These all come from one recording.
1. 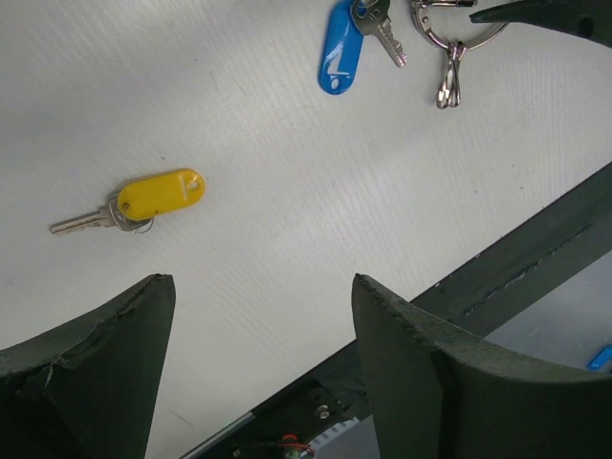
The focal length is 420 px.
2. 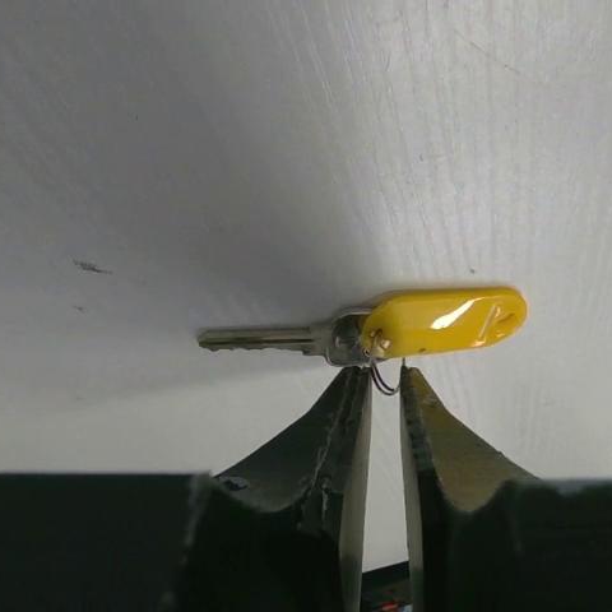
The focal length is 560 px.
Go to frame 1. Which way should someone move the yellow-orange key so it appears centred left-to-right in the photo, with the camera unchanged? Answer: right
